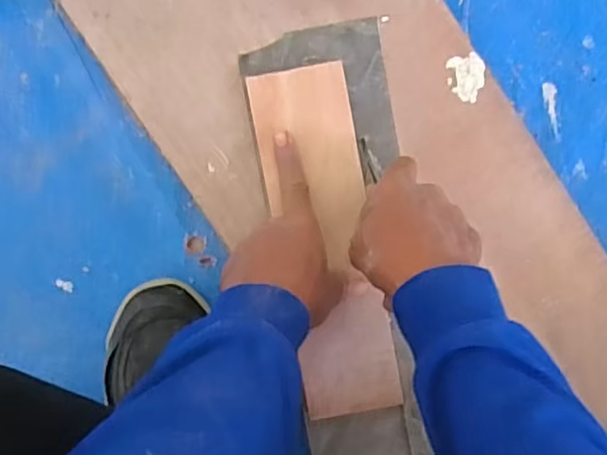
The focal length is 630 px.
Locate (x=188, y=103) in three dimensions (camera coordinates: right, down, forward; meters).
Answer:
(-0.098, -0.106, 0.537)

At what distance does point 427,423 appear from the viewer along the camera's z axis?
0.36m

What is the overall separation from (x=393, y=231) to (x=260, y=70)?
20.9cm

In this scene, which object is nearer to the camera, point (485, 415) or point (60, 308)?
point (485, 415)

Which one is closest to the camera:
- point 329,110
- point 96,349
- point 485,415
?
point 485,415

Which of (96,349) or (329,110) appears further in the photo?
(96,349)

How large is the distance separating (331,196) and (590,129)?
0.24 m

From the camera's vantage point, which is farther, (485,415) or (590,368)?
(590,368)

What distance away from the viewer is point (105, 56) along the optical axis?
53.3 centimetres

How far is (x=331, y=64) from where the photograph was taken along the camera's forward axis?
1.701 ft

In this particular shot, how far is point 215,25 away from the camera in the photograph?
53.6cm

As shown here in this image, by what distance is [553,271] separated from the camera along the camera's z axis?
545 mm

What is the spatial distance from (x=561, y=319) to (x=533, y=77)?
0.21m

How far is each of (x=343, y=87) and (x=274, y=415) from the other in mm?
292

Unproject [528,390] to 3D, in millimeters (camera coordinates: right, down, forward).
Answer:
(114, 83, 315)

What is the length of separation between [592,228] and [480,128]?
0.14m

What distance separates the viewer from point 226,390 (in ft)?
1.02

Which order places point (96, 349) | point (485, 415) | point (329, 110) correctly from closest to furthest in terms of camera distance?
point (485, 415) → point (329, 110) → point (96, 349)

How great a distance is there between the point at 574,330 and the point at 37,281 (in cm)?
47.7

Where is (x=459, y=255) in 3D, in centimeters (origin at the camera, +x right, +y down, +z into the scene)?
(10.0, 1.8, 39.6)

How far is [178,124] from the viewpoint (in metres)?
0.54

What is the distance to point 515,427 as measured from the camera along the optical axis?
31.4 centimetres

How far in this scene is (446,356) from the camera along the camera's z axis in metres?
0.35
